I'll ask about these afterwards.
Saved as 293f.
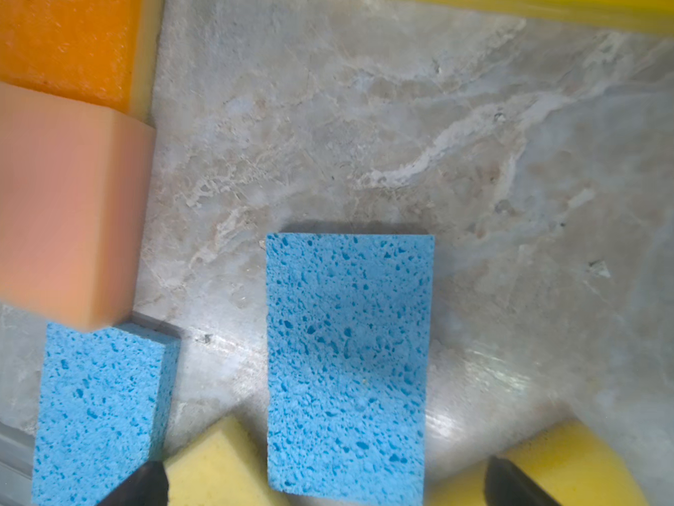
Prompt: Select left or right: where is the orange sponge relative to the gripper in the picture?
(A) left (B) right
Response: A

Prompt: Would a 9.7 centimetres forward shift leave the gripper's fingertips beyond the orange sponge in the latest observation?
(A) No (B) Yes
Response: A

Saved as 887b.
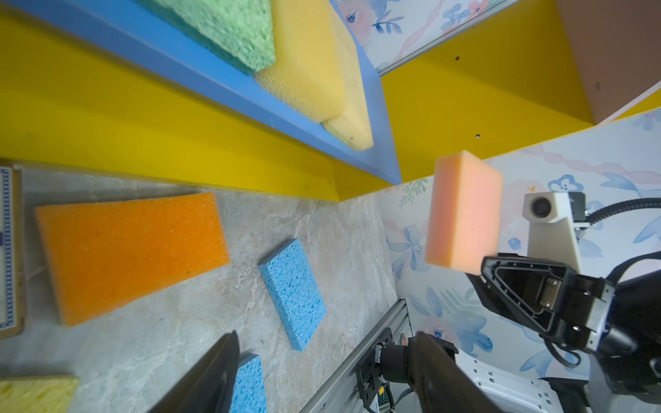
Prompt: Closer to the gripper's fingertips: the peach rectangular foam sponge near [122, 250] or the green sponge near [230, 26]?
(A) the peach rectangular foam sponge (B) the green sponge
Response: B

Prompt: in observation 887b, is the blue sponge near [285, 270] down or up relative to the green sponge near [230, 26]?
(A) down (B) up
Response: A

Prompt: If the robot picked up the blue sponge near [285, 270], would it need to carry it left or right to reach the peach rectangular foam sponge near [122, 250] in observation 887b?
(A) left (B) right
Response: A

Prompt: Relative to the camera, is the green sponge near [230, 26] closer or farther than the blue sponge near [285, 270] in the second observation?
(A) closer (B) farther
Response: A

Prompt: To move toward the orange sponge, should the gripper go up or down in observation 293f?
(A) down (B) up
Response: B

